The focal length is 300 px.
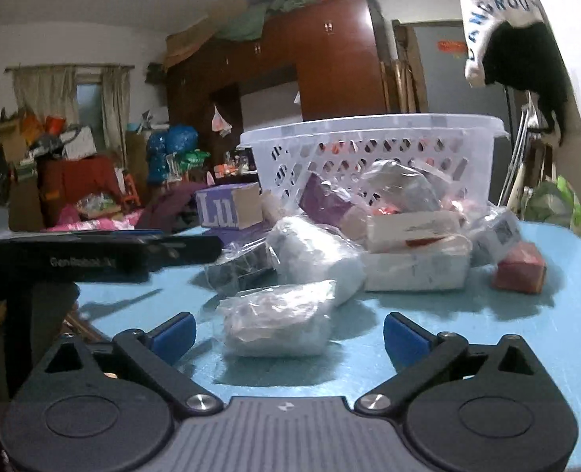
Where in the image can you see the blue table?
(552, 337)

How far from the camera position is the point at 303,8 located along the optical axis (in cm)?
220.1

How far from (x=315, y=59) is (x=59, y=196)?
2.803 metres

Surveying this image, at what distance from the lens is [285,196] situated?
306 millimetres

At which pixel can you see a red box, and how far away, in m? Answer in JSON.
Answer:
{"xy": [520, 268], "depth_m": 0.156}

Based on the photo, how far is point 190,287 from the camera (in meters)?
0.254

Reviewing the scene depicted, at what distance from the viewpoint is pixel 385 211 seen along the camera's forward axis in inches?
8.21

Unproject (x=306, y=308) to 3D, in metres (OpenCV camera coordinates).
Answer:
(0.007, 0.032, 0.128)

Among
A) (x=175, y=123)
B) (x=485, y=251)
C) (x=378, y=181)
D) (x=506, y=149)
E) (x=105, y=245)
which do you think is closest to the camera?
(x=105, y=245)

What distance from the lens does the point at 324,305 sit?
127mm

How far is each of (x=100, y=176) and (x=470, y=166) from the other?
11.104 feet

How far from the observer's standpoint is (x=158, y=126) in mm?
3354

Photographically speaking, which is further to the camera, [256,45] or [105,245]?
[256,45]

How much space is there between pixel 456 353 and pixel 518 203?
179.6cm

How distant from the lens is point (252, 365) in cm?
14.3

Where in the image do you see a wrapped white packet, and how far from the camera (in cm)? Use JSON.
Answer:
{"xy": [278, 323], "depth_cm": 13.3}

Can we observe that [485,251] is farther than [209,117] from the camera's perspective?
No

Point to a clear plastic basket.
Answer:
[374,155]

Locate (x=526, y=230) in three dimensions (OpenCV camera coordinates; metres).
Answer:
(0.310, -0.009, 0.298)

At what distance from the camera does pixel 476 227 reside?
6.74 inches

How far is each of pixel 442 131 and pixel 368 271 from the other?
143 millimetres
